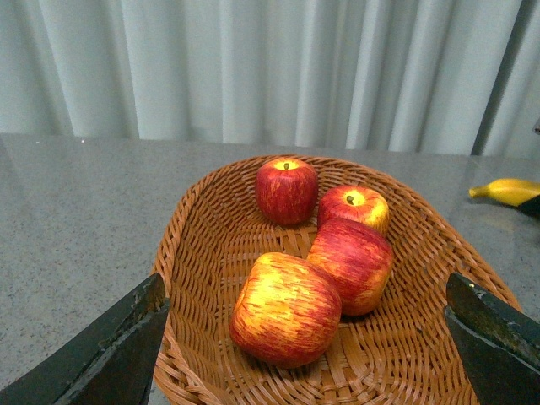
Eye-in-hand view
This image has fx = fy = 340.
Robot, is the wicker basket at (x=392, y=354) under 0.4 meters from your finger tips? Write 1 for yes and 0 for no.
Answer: 1
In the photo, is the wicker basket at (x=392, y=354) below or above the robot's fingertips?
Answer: below
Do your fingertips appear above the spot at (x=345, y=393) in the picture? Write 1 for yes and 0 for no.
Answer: 1
